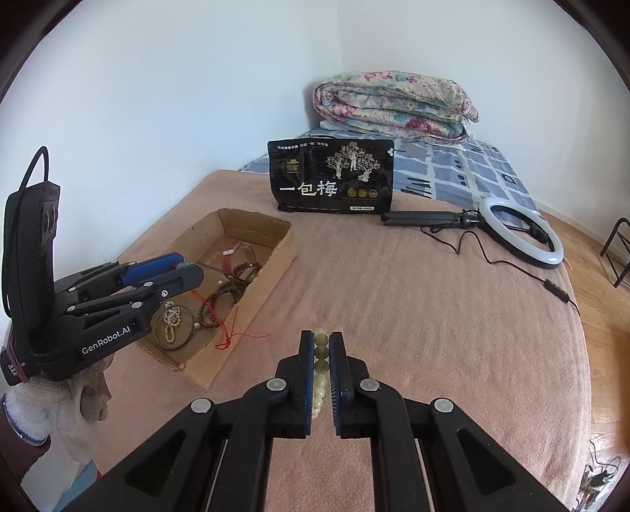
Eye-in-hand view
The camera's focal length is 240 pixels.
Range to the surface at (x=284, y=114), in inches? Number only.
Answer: 33.6
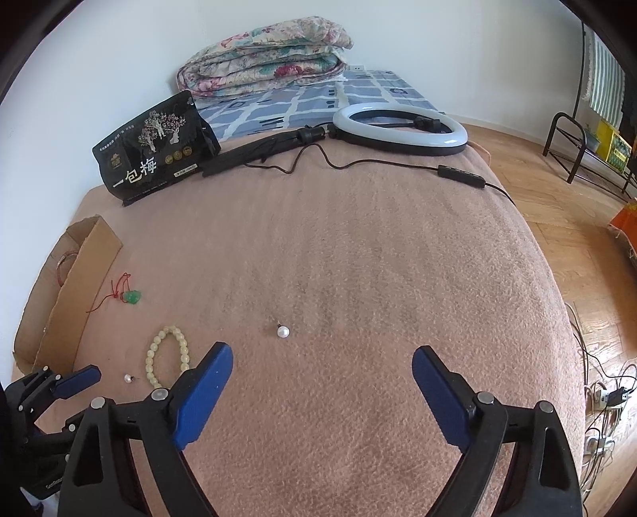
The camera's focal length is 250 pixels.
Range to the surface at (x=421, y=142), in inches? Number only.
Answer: 11.7
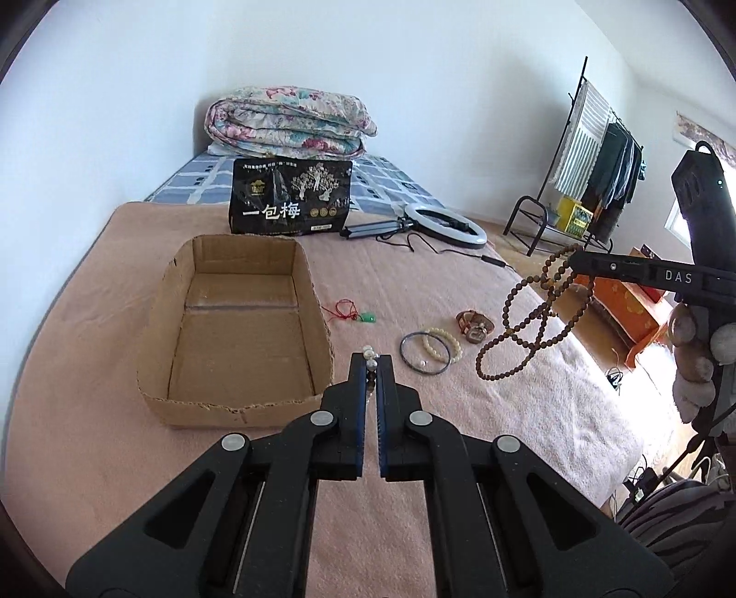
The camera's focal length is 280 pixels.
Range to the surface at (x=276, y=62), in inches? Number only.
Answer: 43.8
